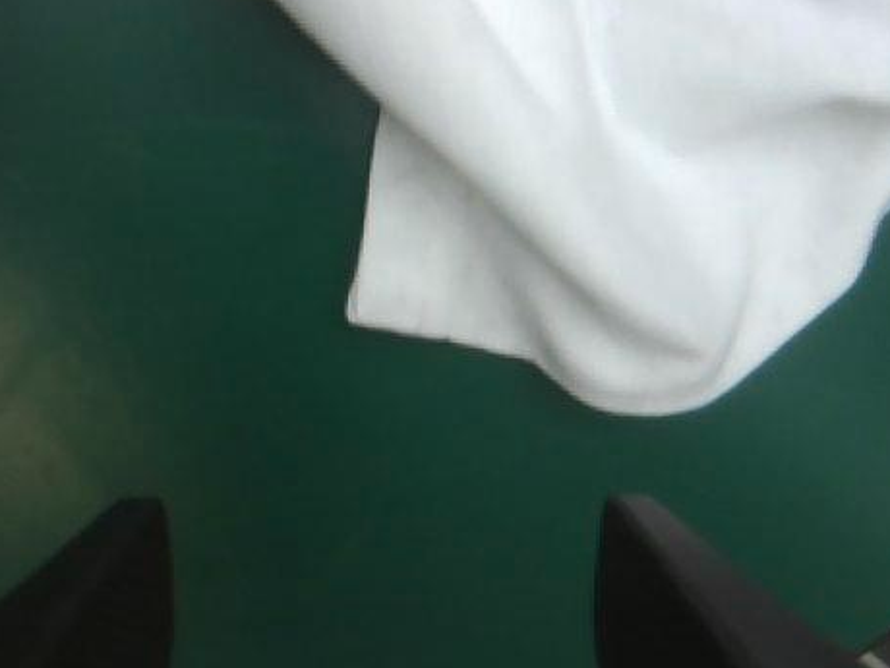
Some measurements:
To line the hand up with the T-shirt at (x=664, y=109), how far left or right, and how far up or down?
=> 52 mm right, 44 mm up.
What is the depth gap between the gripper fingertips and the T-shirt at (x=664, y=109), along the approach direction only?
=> 81 mm.
